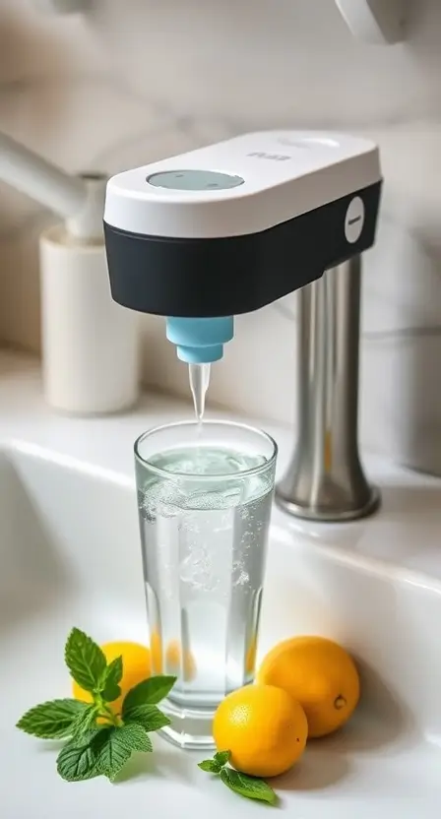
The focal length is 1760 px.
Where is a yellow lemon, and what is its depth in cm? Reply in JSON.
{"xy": [315, 680], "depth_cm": 85.3}
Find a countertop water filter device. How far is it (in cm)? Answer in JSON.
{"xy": [255, 261], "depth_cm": 76.2}
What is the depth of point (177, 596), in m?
0.855
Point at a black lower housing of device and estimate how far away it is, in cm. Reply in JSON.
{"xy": [232, 263], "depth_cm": 75.7}
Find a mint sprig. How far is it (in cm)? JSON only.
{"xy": [97, 717], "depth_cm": 84.9}
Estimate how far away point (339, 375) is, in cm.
89.9
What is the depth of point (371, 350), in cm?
96.7
